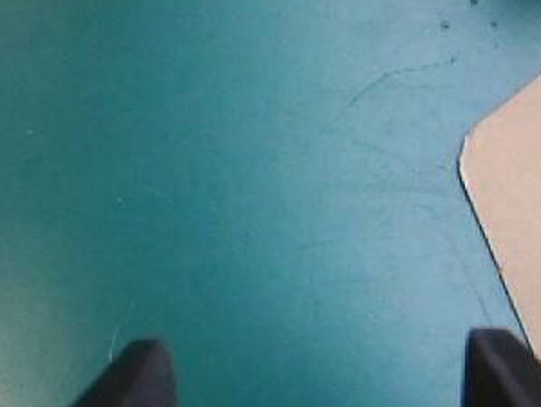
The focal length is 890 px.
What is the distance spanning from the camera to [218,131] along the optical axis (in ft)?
0.990

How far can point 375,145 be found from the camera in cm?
29.9

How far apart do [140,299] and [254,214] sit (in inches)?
1.81

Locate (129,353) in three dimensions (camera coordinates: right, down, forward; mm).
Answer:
(-17, 18, 111)

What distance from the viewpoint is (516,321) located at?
28.8 cm

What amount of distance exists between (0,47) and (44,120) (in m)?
0.030

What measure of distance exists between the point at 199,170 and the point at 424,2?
0.097 meters

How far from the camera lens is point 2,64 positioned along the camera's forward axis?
0.309 meters

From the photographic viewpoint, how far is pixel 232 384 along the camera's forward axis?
28.8cm

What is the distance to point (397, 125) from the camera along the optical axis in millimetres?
300

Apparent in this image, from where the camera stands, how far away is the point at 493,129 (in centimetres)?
29.7

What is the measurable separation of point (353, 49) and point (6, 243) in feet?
0.434

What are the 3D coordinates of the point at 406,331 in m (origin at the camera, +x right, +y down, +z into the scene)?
(0.044, 0.041, 0.288)

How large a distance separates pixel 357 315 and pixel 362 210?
3.4 cm

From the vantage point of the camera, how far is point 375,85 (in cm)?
30.2

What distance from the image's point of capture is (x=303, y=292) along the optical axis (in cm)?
29.2

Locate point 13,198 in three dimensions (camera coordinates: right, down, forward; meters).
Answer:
(-0.085, -0.002, 0.301)

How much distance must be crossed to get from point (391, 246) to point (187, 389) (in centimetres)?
8.0
